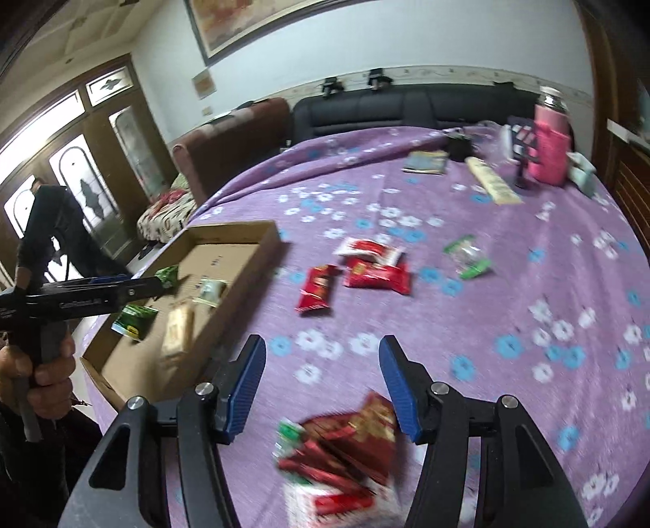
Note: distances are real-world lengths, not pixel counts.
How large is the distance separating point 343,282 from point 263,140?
1.649m

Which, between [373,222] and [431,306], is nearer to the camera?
[431,306]

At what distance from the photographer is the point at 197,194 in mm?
1351

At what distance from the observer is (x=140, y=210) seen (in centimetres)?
247.0

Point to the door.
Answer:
(100,177)

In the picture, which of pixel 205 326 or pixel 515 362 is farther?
pixel 205 326

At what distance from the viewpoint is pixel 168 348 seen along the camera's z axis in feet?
0.760

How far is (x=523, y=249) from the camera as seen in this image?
22.3 centimetres

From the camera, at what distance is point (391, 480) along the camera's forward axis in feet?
0.399

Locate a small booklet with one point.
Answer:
(425,163)

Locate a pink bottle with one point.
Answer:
(551, 142)

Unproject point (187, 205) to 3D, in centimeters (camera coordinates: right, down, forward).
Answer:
(-109.8, -56.7, 178.3)

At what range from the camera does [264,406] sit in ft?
0.611

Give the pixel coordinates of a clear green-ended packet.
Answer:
(467, 256)

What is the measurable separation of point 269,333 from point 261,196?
0.326 meters

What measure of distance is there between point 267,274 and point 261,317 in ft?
0.217

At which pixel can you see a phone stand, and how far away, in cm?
(522,163), 29.5 cm

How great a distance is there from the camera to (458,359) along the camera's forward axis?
0.172 meters

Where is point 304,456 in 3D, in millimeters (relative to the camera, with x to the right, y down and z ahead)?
(-11, 110, 122)

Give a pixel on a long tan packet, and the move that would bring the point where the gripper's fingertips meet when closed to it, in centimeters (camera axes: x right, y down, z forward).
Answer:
(492, 183), offset (26.5, -17.9, 17.8)

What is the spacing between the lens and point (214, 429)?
0.061 m

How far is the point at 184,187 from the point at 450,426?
108.88 inches

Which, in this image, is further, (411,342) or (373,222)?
(373,222)
